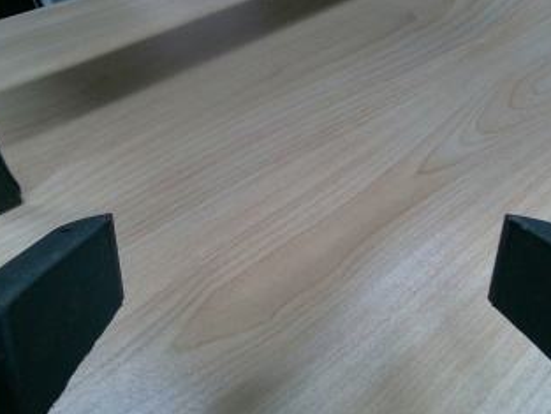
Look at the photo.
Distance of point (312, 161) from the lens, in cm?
16.8 cm from the camera.
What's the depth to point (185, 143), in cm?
Looks like 18.0 cm.
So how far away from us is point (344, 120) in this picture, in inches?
Approximately 7.5 in.
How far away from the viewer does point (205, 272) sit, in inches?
Estimated at 5.0 in.
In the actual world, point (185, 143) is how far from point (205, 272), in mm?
Roughly 76 mm in a straight line.
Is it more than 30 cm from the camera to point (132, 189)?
no
